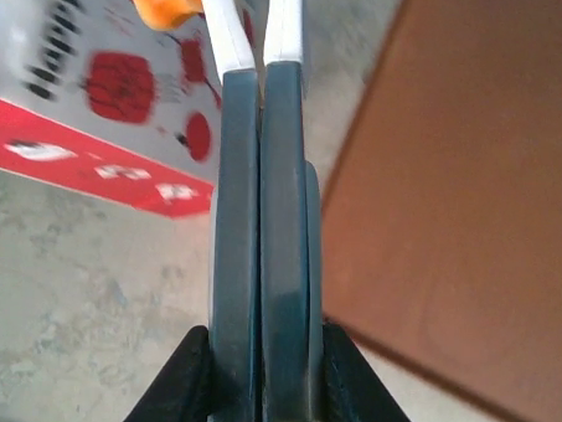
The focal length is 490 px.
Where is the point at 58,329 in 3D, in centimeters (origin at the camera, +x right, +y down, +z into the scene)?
(-25.6, 13.7, 55.6)

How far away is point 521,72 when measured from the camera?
14.47 inches

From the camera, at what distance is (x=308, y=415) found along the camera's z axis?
8.3 centimetres

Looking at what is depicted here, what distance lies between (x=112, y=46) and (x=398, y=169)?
9.34 inches

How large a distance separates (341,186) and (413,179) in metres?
0.060

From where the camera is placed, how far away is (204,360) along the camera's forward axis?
8.1 cm

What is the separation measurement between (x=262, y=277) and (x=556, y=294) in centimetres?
31.3

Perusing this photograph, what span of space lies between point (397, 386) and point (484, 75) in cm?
24.8

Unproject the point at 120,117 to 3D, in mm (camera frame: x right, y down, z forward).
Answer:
(-101, -59, 299)

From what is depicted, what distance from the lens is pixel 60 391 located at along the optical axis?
537mm

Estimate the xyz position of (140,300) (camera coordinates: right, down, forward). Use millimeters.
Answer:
(-146, 93, 506)

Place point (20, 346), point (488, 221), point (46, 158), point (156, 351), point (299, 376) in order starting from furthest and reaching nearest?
point (20, 346) > point (156, 351) > point (488, 221) > point (46, 158) > point (299, 376)

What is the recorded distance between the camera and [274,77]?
101mm

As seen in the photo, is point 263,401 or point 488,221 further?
point 488,221

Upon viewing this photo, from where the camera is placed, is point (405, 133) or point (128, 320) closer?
point (405, 133)

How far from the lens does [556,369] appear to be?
0.329 metres

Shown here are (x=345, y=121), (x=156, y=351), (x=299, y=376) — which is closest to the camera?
(x=299, y=376)

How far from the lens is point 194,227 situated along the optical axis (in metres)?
0.491

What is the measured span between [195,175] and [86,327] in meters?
0.273

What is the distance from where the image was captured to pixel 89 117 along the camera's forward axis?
0.911 feet

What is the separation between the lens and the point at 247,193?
94mm

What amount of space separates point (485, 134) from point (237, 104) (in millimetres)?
320

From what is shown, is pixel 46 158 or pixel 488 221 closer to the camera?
pixel 46 158
